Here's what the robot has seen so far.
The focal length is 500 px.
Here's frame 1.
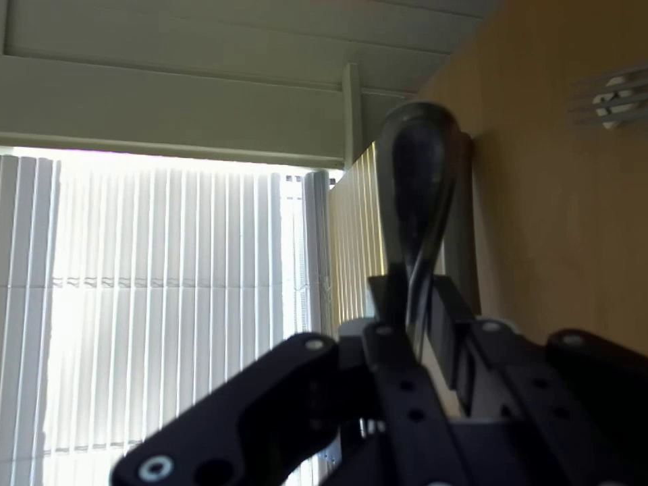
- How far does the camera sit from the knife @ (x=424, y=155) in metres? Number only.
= 0.152
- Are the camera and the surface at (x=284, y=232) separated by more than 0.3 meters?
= yep
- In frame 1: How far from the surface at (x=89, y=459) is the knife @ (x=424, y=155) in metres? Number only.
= 0.633
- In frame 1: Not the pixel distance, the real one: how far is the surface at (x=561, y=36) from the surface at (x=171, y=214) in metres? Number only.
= 0.556
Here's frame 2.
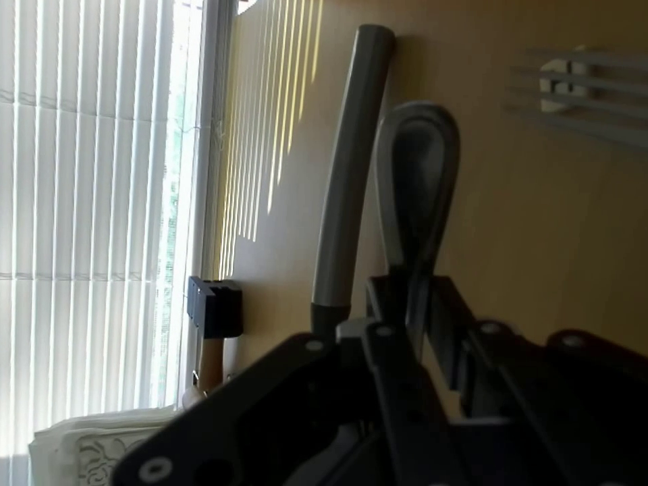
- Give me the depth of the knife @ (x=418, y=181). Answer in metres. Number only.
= 0.155
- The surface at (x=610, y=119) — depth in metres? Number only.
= 0.161
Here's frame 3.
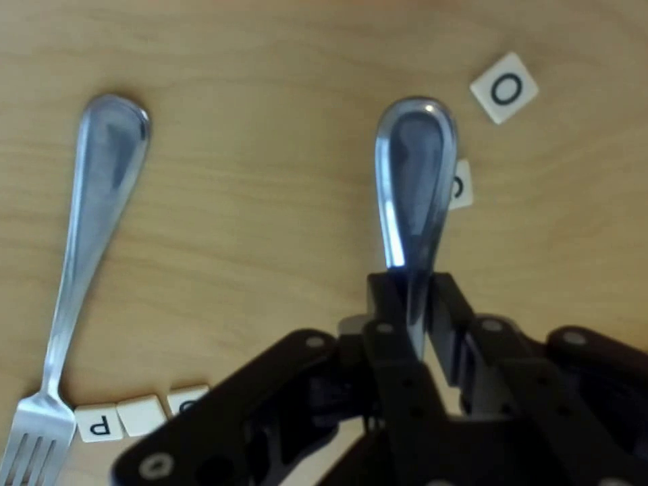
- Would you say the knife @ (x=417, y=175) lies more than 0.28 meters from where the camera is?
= nope
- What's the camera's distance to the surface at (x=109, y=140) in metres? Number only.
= 0.184
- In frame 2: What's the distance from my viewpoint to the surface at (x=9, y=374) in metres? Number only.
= 0.609
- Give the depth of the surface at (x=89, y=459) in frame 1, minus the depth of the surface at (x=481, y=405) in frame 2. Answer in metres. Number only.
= 0.503
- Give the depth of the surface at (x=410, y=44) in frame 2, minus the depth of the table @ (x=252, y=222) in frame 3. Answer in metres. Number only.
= 0.067
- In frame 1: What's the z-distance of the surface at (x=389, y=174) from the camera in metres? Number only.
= 0.154
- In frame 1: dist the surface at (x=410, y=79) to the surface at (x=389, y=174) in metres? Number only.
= 0.736
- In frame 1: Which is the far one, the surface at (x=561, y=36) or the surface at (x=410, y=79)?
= surface at (x=410, y=79)
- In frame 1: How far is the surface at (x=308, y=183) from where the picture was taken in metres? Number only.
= 0.764
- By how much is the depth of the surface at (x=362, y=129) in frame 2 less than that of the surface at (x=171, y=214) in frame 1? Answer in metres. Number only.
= 0.424
